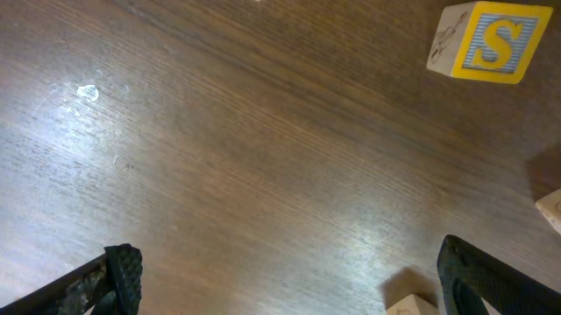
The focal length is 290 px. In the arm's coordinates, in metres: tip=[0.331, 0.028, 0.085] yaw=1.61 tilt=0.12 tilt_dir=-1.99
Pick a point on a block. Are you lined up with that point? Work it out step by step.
Block: pixel (489, 31)
Spot straight below the gripper: (296, 153)
Offset right in the image ≈ 0.080 m
Offset up in the image ≈ 0.072 m
Image right, in the arm's axes = (cos(yaw), sin(yaw)) = (cos(1.61), sin(1.61)) = (-0.039, 0.999)
Image up, in the arm's axes = (-sin(yaw), cos(yaw)) = (-0.999, -0.039)
Move = offset right × image right + offset up × image up = 0.080 × (-0.039, 0.999) + 0.072 × (-0.999, -0.039) = (-0.075, 0.077) m
Goal = tip + move = (0.331, 0.028) + (-0.075, 0.077) = (0.256, 0.105) m
Length of the move = √((-0.075)² + 0.077²) = 0.107 m
Lined up (within 0.02 m)? 0.107 ≥ 0.02, so no
